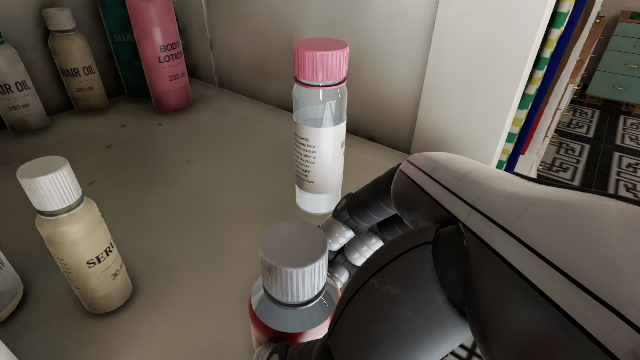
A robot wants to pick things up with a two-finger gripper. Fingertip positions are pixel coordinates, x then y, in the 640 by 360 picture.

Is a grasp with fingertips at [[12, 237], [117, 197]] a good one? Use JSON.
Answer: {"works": true}

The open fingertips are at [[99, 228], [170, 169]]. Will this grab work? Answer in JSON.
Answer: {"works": false, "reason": "slips"}

